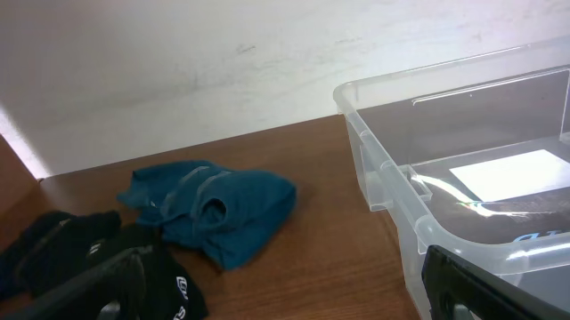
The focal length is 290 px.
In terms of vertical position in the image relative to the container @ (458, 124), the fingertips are further down.
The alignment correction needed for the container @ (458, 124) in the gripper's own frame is 9.0 in to the right and 2.1 in down.
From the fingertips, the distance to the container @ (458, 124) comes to 14.9 in.
